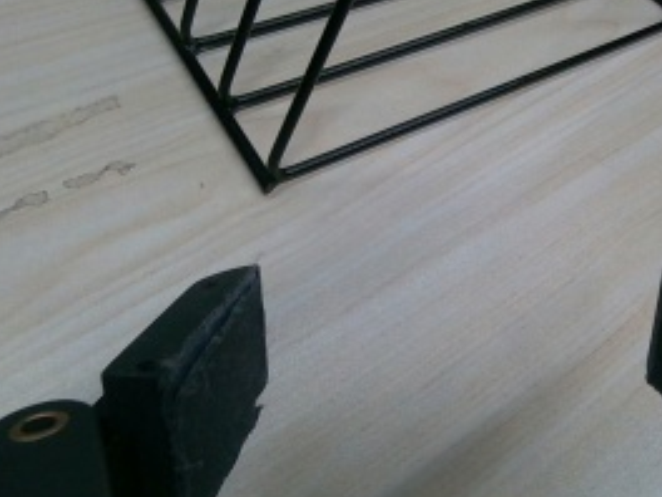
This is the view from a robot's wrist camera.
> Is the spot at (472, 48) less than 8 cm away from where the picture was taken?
no
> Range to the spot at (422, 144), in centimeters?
It's about 17.5 cm away.
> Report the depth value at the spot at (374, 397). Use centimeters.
Somewhere near 13.2 cm.
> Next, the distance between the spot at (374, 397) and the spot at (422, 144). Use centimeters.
The distance is about 8.4 cm.
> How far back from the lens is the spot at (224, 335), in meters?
It's about 0.080 m away.
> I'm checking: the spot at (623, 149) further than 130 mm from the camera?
yes
